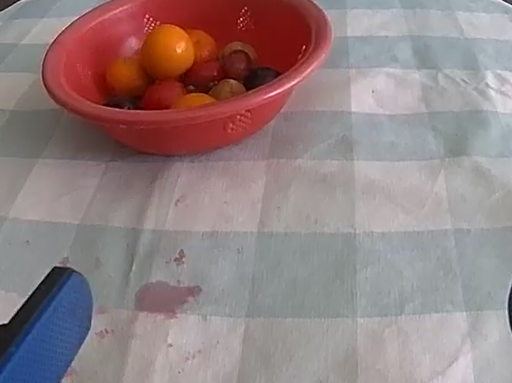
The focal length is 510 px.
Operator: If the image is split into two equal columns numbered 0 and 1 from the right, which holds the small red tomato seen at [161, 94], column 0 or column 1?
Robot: Column 1
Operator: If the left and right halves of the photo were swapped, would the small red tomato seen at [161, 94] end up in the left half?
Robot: No
